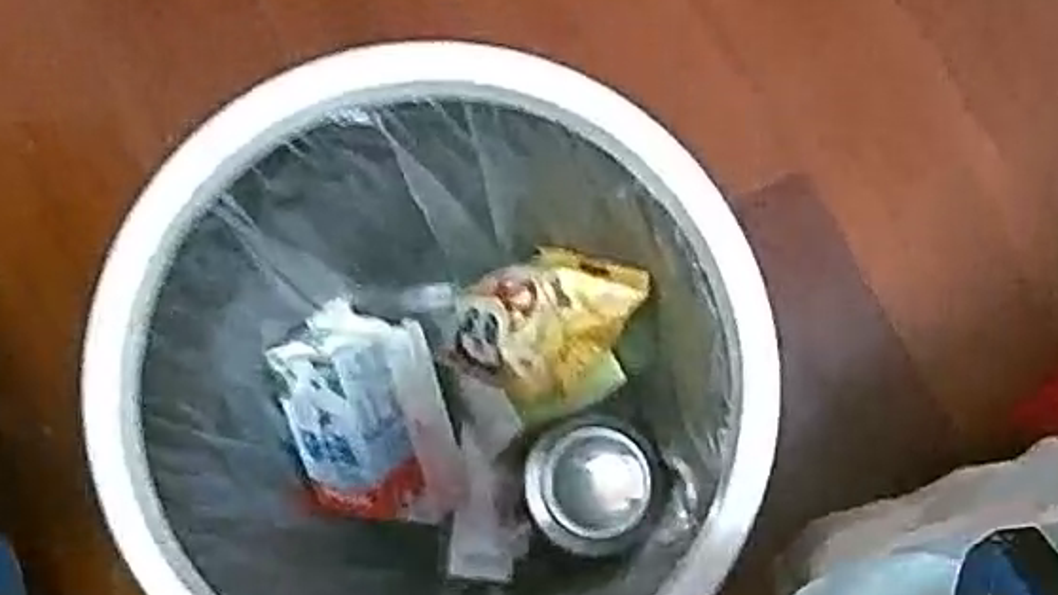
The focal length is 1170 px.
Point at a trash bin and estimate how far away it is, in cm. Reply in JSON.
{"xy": [374, 175], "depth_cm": 49.0}
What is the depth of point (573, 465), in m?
0.505
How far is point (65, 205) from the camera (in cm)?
74.3
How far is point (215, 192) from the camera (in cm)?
44.0
